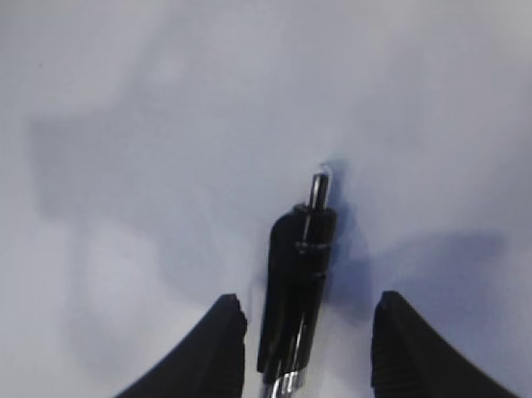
<question>For alignment with the pen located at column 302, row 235, how should the TCP move sideways and vertically in the tool frame (mm)? Roughly is fine.</question>
<answer>1 left; 19 up</answer>
